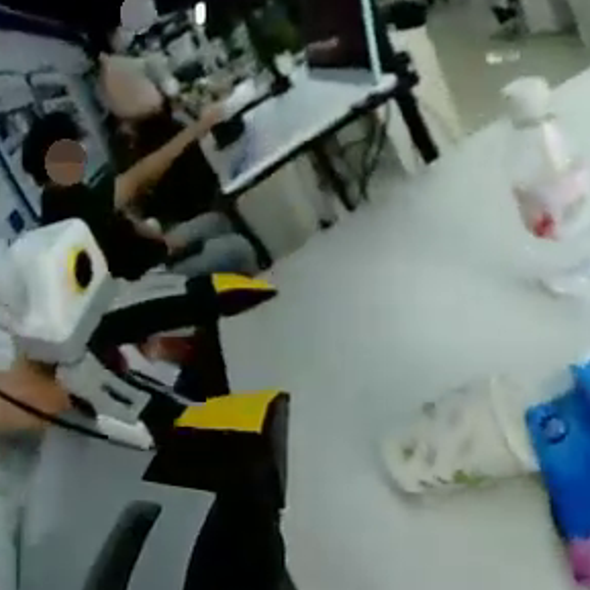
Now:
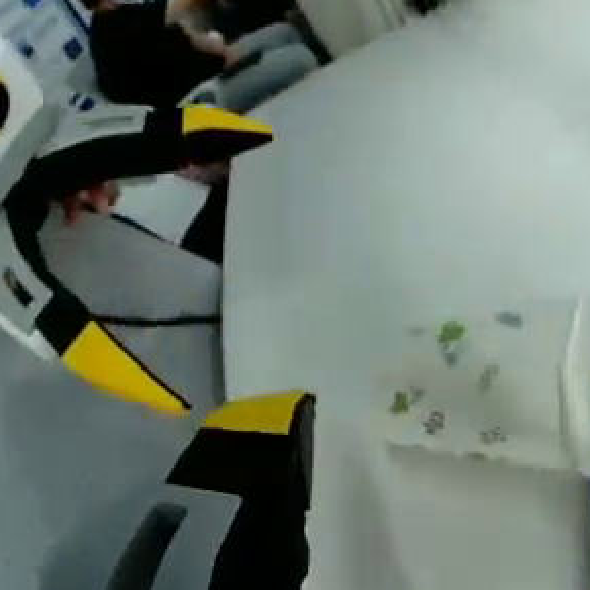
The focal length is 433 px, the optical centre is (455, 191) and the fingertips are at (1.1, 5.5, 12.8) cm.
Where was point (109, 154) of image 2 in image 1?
[162, 311]
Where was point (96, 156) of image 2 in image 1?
[153, 312]
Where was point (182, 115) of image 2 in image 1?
[212, 280]
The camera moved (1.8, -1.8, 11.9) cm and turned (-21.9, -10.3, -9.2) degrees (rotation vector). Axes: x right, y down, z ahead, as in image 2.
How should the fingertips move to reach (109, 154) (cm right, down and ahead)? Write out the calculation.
Same point in image 1: (162, 311)
Lens distortion: too large to triangulate
Estimated depth ≈ 16.3 cm
Right of the camera ≈ -17.2 cm
Down from the camera ≈ -1.9 cm
Offset = (right, down, depth) − fingertips = (-17.2, -1.9, 16.3) − (1.1, 5.5, 12.8) = (-18.3, -7.4, 3.5) cm
Is that point where the fingertips would close? no
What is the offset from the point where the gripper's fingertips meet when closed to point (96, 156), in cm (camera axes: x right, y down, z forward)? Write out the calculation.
Same point in image 1: (153, 312)
Lens distortion: too large to triangulate
Estimated depth ≈ 16.0 cm
Right of the camera ≈ -17.9 cm
Down from the camera ≈ -1.8 cm
Offset = (right, down, depth) − fingertips = (-17.9, -1.8, 16.0) − (1.1, 5.5, 12.8) = (-19.0, -7.3, 3.2) cm
Is that point where the fingertips would close? no
